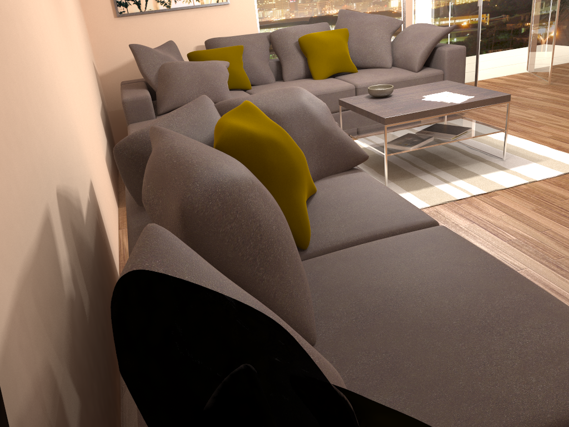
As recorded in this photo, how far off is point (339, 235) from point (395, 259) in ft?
1.02

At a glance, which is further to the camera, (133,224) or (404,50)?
(404,50)

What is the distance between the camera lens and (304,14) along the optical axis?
602 cm

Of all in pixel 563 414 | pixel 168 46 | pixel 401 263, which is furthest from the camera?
pixel 168 46

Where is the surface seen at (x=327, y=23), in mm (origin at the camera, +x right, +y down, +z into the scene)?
(506, -2237, 5792)

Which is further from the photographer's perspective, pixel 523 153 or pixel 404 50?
pixel 404 50

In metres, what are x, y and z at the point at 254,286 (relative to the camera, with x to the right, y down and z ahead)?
(-0.08, 0.20, 1.35)

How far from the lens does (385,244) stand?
1918mm

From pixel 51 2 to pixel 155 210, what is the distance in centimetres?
210

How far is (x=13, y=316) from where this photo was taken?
1012mm

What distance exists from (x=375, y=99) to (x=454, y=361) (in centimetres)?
323

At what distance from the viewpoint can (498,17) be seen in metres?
10.2

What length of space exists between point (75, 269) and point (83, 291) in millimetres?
100

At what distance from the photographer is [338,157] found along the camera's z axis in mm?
2668

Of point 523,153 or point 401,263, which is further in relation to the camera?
point 523,153

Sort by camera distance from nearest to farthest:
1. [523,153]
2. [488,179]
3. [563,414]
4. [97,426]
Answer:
[563,414], [97,426], [488,179], [523,153]

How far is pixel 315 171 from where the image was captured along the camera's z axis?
255cm

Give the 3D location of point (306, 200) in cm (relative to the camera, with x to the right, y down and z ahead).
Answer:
(10, -6, 223)

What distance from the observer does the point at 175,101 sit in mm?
4536

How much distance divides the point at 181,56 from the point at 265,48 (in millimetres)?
1005

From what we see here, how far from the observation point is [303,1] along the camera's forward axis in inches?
235

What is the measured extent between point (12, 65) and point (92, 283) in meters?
0.92

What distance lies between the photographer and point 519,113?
5391 millimetres
